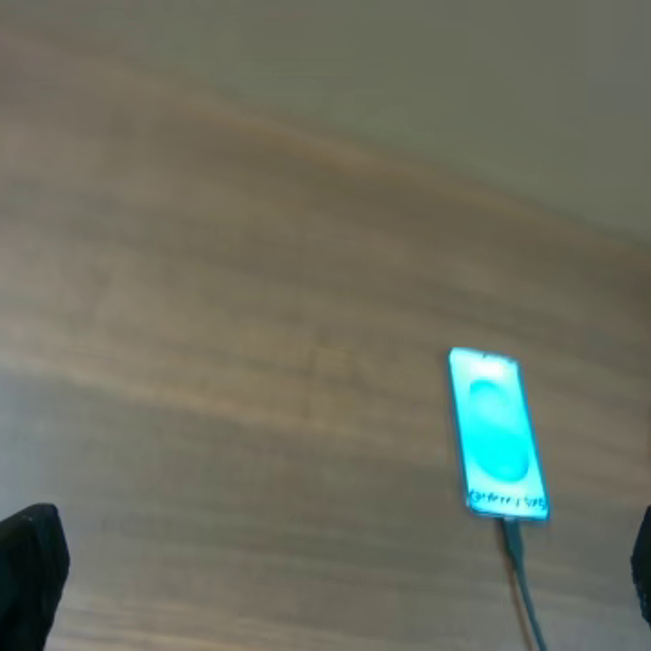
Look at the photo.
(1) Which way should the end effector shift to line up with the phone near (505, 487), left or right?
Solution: right
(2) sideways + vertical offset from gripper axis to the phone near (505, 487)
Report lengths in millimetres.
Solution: right 112 / down 229
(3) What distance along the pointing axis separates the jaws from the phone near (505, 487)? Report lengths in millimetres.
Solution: 271
